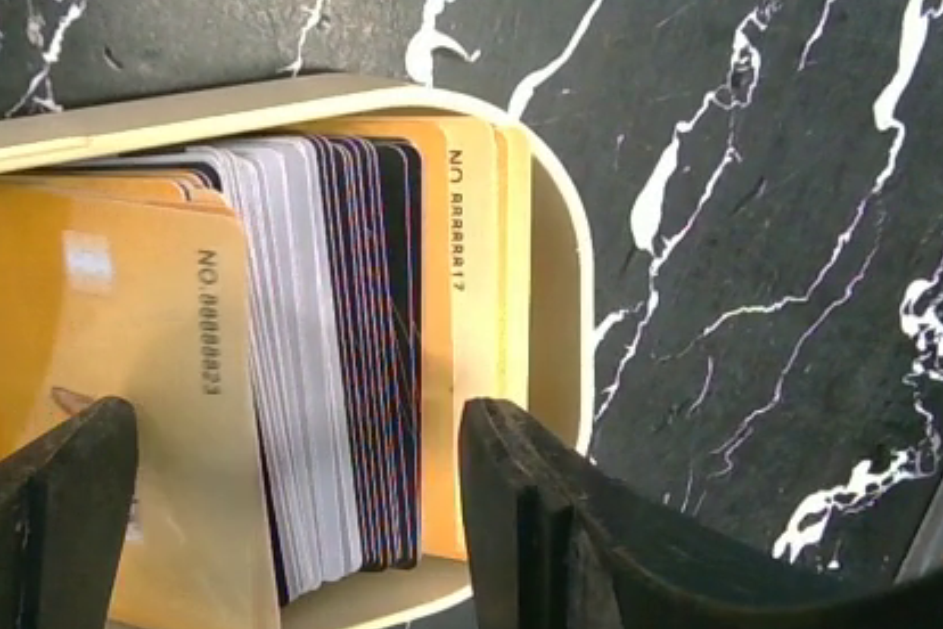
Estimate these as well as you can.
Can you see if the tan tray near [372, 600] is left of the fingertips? No
